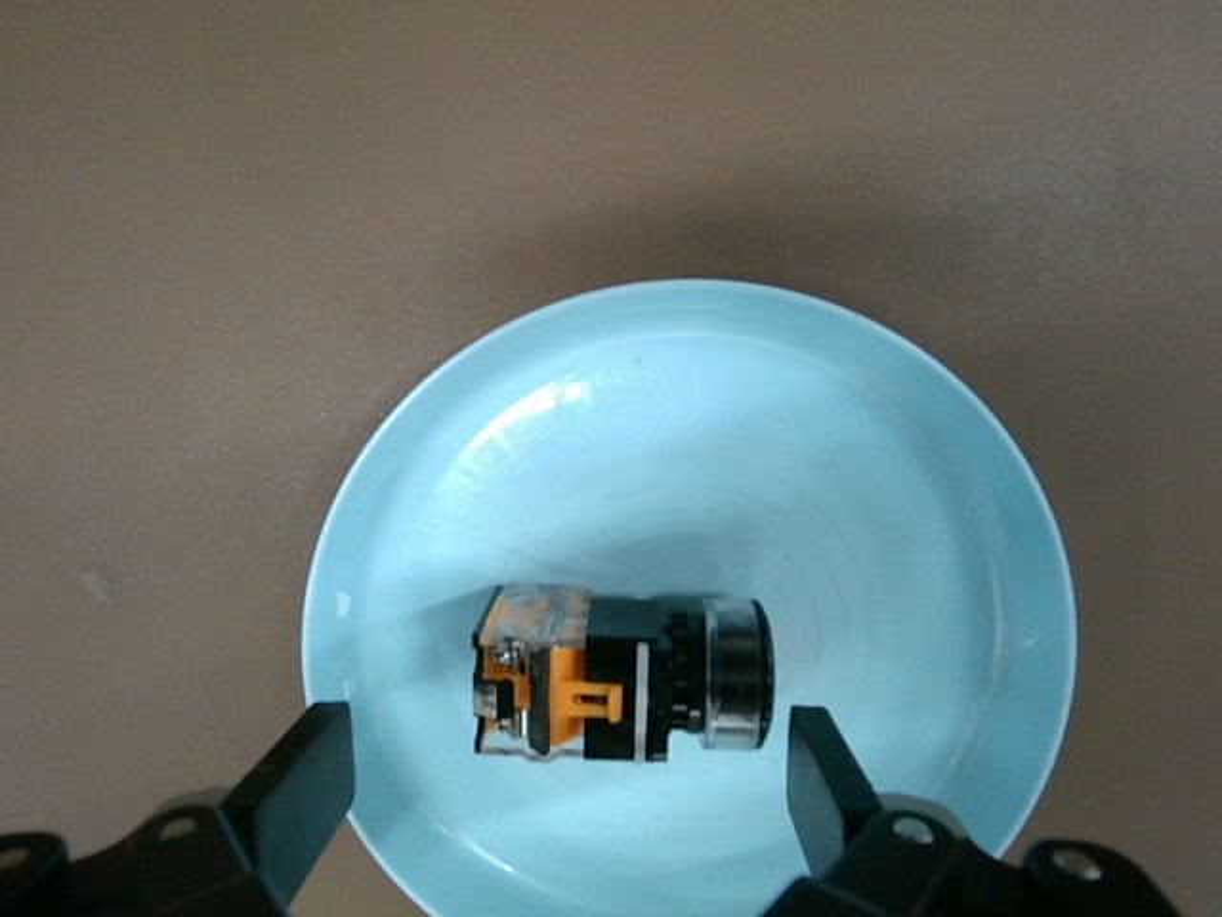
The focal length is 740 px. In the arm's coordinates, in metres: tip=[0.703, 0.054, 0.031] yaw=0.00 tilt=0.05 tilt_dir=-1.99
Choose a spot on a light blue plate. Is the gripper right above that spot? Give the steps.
Light blue plate: at (676, 434)
Going straight down, the gripper lands at: (570, 746)
Offset right in the image ≈ 0.025 m
Offset up in the image ≈ 0.067 m
Image right, in the arm's axes = (cos(yaw), sin(yaw)) = (cos(0.00), sin(0.00)) = (1.000, 0.000)
Image up, in the arm's axes = (-sin(yaw), cos(yaw)) = (0.000, 1.000)
Move = offset right × image right + offset up × image up = 0.025 × (1.000, 0.000) + 0.067 × (0.000, 1.000) = (0.025, 0.067) m
Target = tip + move = (0.703, 0.054) + (0.025, 0.067) = (0.728, 0.121) m
Length of the move = √(0.025² + 0.067²) = 0.072 m
Lined up (within 0.02 m)? 0.072 ≥ 0.02, so no
